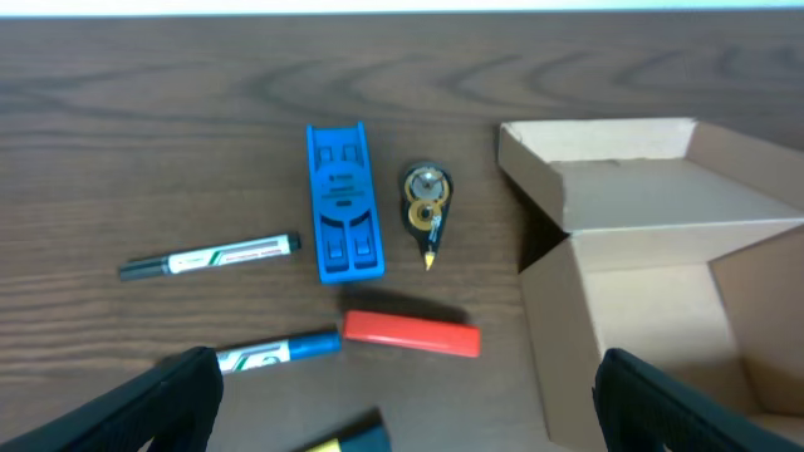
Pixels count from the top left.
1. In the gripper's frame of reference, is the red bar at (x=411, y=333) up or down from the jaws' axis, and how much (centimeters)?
The gripper's vertical error to the red bar at (x=411, y=333), expressed in its own frame, is 12.7 cm down.
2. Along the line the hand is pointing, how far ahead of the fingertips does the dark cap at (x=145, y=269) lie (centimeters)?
Roughly 19.7 cm.
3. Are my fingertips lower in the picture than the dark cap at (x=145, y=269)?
Yes.
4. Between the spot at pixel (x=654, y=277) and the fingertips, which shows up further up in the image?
The spot at pixel (x=654, y=277) is further up in the image.
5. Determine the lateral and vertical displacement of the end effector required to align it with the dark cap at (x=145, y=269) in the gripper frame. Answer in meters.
Aligning the claw with the dark cap at (x=145, y=269) in the gripper frame takes 0.202 m to the left and 0.097 m down.
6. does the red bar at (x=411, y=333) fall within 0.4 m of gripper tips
yes
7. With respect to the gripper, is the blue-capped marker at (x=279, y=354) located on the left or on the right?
Hmm, left.
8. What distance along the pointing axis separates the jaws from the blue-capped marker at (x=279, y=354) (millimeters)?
The blue-capped marker at (x=279, y=354) is 159 mm ahead.
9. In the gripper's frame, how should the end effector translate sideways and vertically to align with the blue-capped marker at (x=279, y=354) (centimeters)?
You'd move 9.3 cm to the left and 14.7 cm down.
